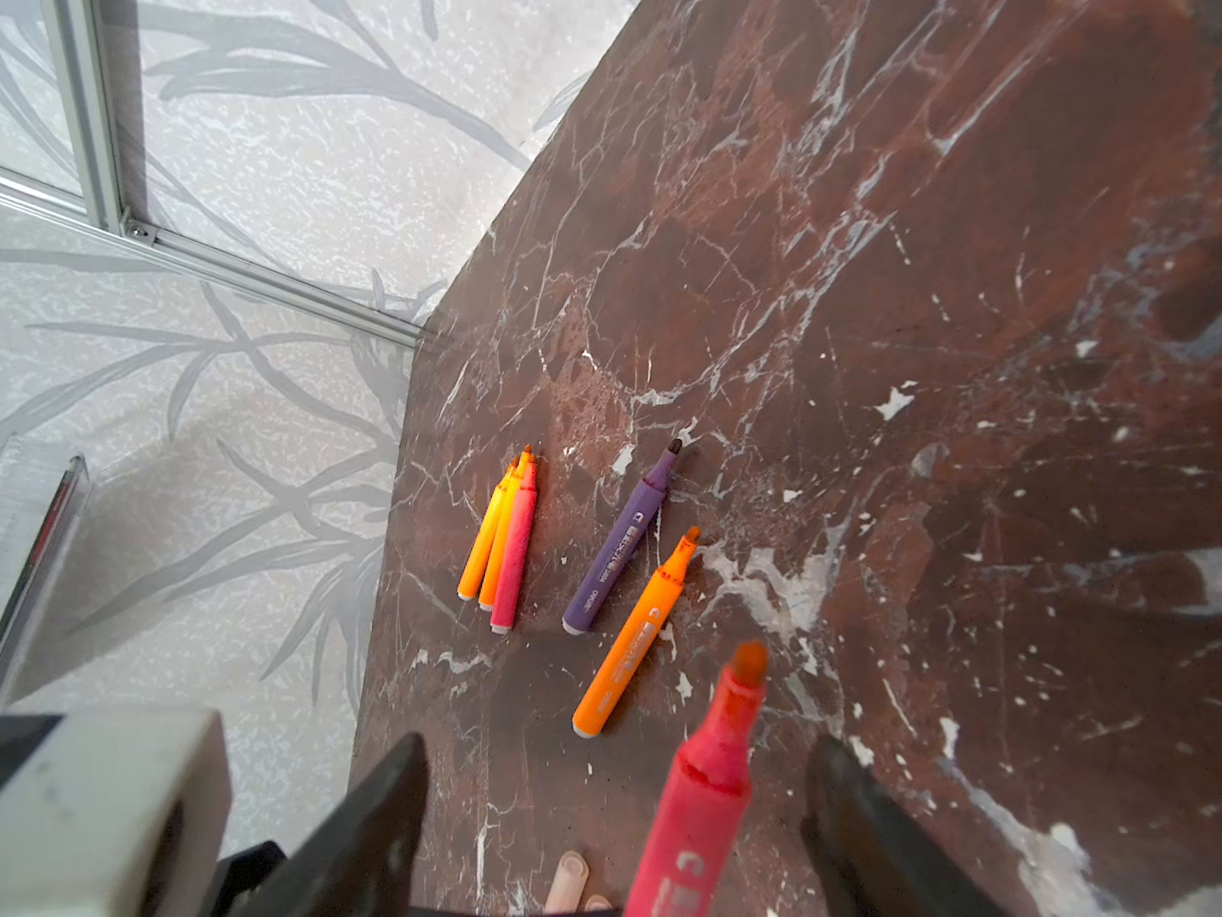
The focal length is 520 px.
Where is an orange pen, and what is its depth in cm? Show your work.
Position in the image: (657, 600)
Edge pixels: (580, 735), (698, 529)
Size in the image = √((698 − 580)² + (735 − 529)²) = 237 px
Physical size ≈ 12.1 cm
Distance = focal length × physical size / size in the image = 520 × 12.1 / 237 = 26.5 cm
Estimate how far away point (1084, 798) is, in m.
0.12
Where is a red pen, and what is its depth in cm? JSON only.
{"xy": [519, 526], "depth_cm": 37.8}
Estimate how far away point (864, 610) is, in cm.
17.6
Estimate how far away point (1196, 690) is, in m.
0.12
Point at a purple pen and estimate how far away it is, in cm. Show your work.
Position in the image: (647, 498)
Edge pixels: (569, 632), (680, 441)
Size in the image = √((680 − 569)² + (632 − 441)²) = 221 px
Physical size ≈ 12.1 cm
Distance = focal length × physical size / size in the image = 520 × 12.1 / 221 = 28.5 cm
